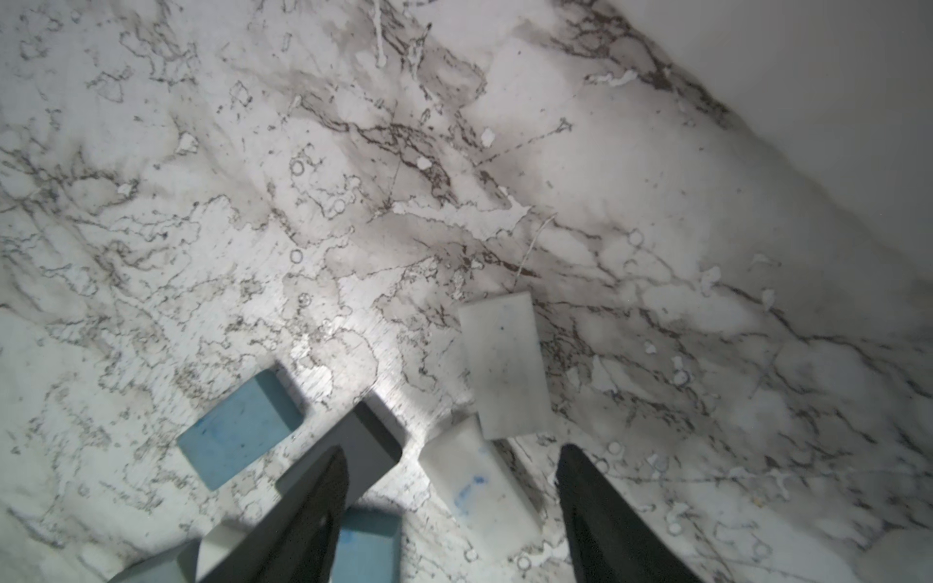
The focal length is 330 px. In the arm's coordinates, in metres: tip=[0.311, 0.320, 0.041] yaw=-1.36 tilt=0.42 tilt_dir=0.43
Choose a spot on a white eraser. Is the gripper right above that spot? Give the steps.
White eraser: at (475, 485)
Where the gripper would land: (463, 427)
Gap right in the picture ~ 0.005 m
Gap up in the picture ~ -0.019 m
Picture right, in the arm's axes = (cos(yaw), sin(yaw)) = (cos(-1.36), sin(-1.36)) = (0.209, -0.978)
Picture up, in the arm's axes = (-sin(yaw), cos(yaw)) = (0.978, 0.209)
Move = gap right * picture right + gap up * picture up = 0.005 * (0.209, -0.978) + (-0.019) * (0.978, 0.209) = (-0.018, -0.009) m
Target = tip + move = (0.311, 0.320) + (-0.018, -0.009) = (0.293, 0.311) m
Distance to move = sqrt((-0.018)**2 + (-0.009)**2) = 0.02012 m
Lined up (within 0.02 m)? 0.02012 >= 0.02, so no
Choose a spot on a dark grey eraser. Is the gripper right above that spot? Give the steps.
Dark grey eraser: at (354, 444)
Where the gripper would land: (463, 427)
Gap right in the picture ~ -0.041 m
Gap up in the picture ~ -0.009 m
Picture right, in the arm's axes = (cos(yaw), sin(yaw)) = (cos(-1.36), sin(-1.36)) = (0.209, -0.978)
Picture up, in the arm's axes = (-sin(yaw), cos(yaw)) = (0.978, 0.209)
Move = gap right * picture right + gap up * picture up = -0.041 * (0.209, -0.978) + (-0.009) * (0.978, 0.209) = (-0.017, 0.038) m
Target = tip + move = (0.311, 0.320) + (-0.017, 0.038) = (0.294, 0.358) m
Distance to move = sqrt((-0.017)**2 + 0.038**2) = 0.042 m
Lined up (within 0.02 m)? 0.042 >= 0.02, so no
